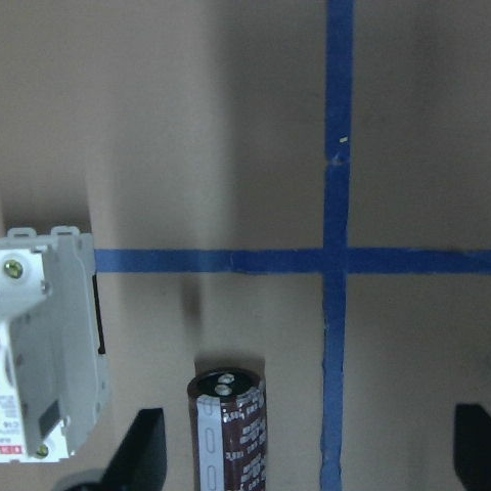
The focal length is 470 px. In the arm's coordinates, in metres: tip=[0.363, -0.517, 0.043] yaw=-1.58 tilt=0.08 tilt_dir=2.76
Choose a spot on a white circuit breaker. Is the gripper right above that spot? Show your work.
White circuit breaker: at (24, 378)
Spot straight below the gripper: (300, 361)
Gap right in the image ≈ -0.086 m
Gap up in the image ≈ 0.021 m, after correcting for the viewing angle (in raw pixels, the point is below the landing spot)
Image right, in the arm's axes = (cos(yaw), sin(yaw)) = (cos(-1.58), sin(-1.58)) = (-0.009, -1.000)
Image up, in the arm's axes = (-sin(yaw), cos(yaw)) = (1.000, -0.009)
Move = gap right × image right + gap up × image up = -0.086 × (-0.009, -1.000) + 0.021 × (1.000, -0.009) = (0.022, 0.086) m
Target = tip + move = (0.363, -0.517) + (0.022, 0.086) = (0.385, -0.431) m
Length of the move = √(0.022² + 0.086²) = 0.089 m
Lined up (within 0.02 m)? 0.089 ≥ 0.02, so no
